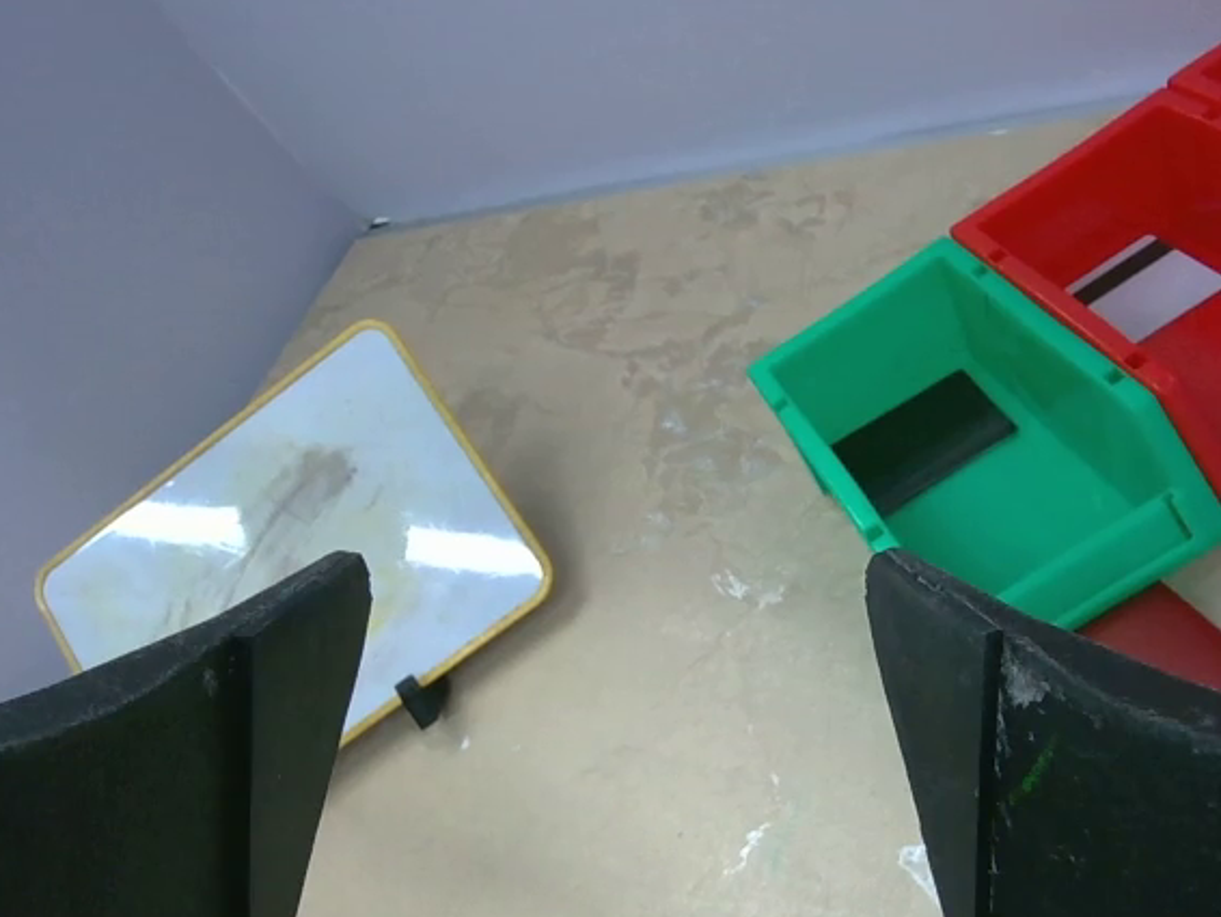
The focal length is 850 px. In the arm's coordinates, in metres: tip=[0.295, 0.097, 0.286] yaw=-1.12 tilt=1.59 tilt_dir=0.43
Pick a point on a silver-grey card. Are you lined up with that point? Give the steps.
Silver-grey card: pixel (1163, 277)
Going straight down, the gripper lands at: (958, 904)
Gap right in the image ≈ 0.177 m
Gap up in the image ≈ 0.272 m
Image right, in the arm's axes = (cos(yaw), sin(yaw)) = (cos(-1.12), sin(-1.12)) = (0.436, -0.900)
Image up, in the arm's axes = (-sin(yaw), cos(yaw)) = (0.900, 0.436)
Move = gap right * image right + gap up * image up = 0.177 * (0.436, -0.900) + 0.272 * (0.900, 0.436) = (0.322, -0.041) m
New position = tip + move = (0.295, 0.097) + (0.322, -0.041) = (0.617, 0.056) m
Distance to move = sqrt(0.322^2 + (-0.041)^2) = 0.325 m
Lined up (within 0.02 m)? 0.325 >= 0.02, so no
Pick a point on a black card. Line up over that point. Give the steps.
Black card: pixel (924, 439)
Going straight down, the gripper lands at: (958, 904)
Gap right in the image ≈ 0.041 m, after correcting for the viewing angle (in raw pixels, the point is left of the landing spot)
Gap up in the image ≈ 0.219 m
Image right, in the arm's axes = (cos(yaw), sin(yaw)) = (cos(-1.12), sin(-1.12)) = (0.436, -0.900)
Image up, in the arm's axes = (-sin(yaw), cos(yaw)) = (0.900, 0.436)
Move = gap right * image right + gap up * image up = 0.041 * (0.436, -0.900) + 0.219 * (0.900, 0.436) = (0.215, 0.059) m
New position = tip + move = (0.295, 0.097) + (0.215, 0.059) = (0.510, 0.156) m
Distance to move = sqrt(0.215^2 + 0.059^2) = 0.223 m
Already lined up (within 0.02 m)? 0.223 >= 0.02, so no
